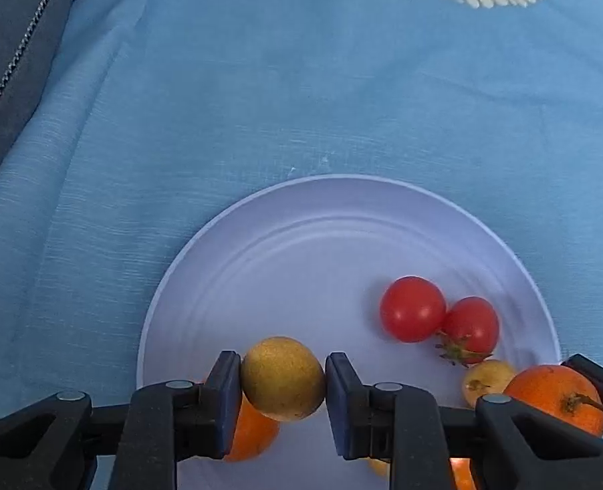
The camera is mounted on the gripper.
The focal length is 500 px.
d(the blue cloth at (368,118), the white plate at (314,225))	3.6 in.
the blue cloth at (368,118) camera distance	11.6 in.
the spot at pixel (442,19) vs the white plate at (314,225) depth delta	4.1 in.
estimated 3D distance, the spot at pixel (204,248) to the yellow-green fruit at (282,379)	4.1 in.
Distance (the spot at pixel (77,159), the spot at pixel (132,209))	1.8 in.
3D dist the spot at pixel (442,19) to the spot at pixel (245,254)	10.0 in.
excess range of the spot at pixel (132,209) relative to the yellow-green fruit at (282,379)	4.5 in.
